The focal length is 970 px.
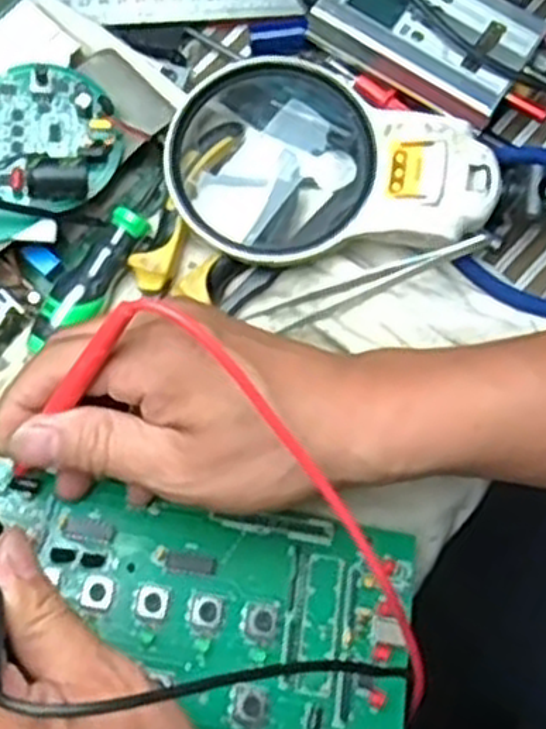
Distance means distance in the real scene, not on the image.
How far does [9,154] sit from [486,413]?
0.238m

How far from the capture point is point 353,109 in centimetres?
43.4

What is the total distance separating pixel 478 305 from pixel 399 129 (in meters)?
0.090

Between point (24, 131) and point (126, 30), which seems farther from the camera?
point (126, 30)

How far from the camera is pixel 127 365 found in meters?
0.344

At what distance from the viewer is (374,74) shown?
0.473m

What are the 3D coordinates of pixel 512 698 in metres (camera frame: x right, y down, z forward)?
(0.146, 0.200, 0.632)

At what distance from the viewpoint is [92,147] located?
43.0 centimetres

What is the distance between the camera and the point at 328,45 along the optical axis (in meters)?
0.477

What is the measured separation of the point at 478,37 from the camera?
0.468 m

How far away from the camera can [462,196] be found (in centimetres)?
41.9

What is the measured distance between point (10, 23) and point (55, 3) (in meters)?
0.030

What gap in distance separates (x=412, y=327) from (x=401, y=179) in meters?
0.066

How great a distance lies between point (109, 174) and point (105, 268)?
0.044 m

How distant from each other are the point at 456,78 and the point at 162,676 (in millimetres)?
293

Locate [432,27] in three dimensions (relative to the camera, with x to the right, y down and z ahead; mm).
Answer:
(78, -166, 460)

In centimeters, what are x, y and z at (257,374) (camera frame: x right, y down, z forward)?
(-0.6, 0.2, 34.8)

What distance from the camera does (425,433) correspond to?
0.357 m

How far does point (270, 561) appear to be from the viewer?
0.410 meters
